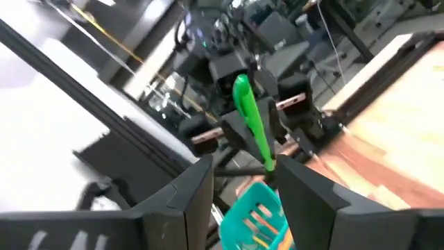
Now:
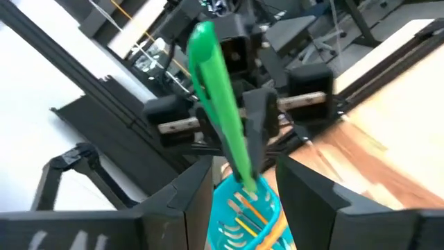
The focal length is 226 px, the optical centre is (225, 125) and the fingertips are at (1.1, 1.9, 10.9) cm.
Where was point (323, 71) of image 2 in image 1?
[302, 79]
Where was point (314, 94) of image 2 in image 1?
[298, 95]
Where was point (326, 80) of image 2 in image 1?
[305, 85]
